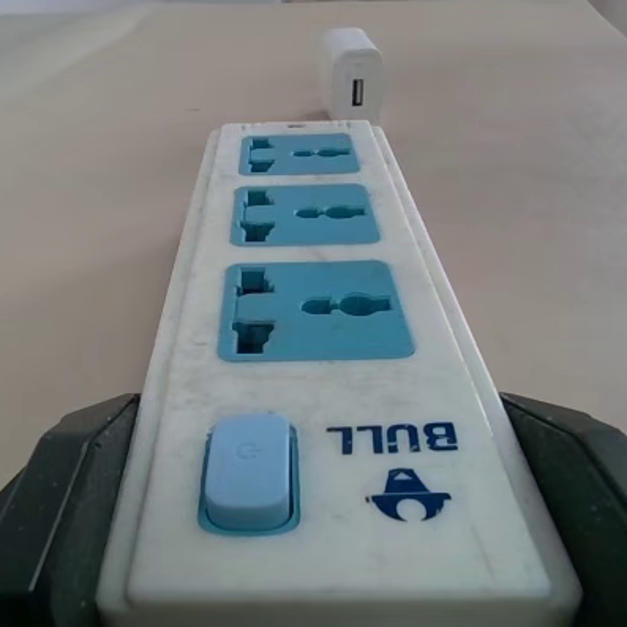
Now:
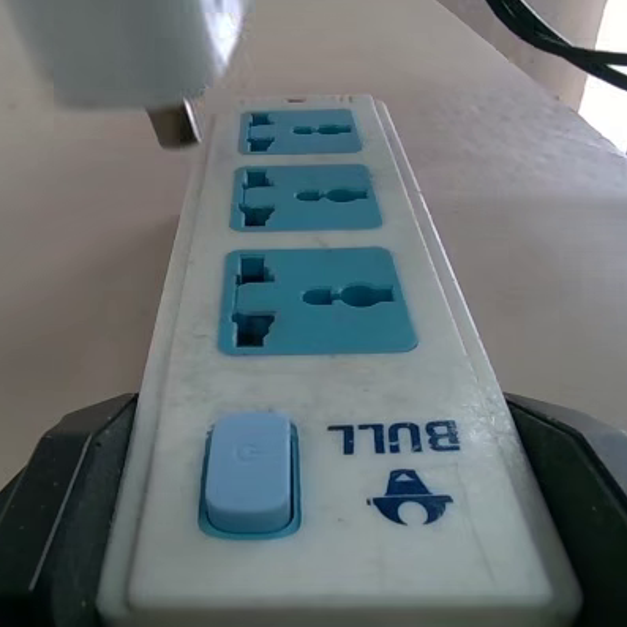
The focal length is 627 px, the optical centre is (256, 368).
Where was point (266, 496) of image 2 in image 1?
moved
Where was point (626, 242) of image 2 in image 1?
out of view
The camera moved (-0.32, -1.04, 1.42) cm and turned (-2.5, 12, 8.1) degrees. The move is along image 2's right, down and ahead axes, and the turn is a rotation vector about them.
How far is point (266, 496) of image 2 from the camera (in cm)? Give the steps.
In image 1: it moved, so can't triangulate
Depth by eye ≈ 7.5 cm
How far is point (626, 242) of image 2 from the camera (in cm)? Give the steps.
In image 1: out of view, so can't triangulate
Depth by eye ≈ 18.2 cm
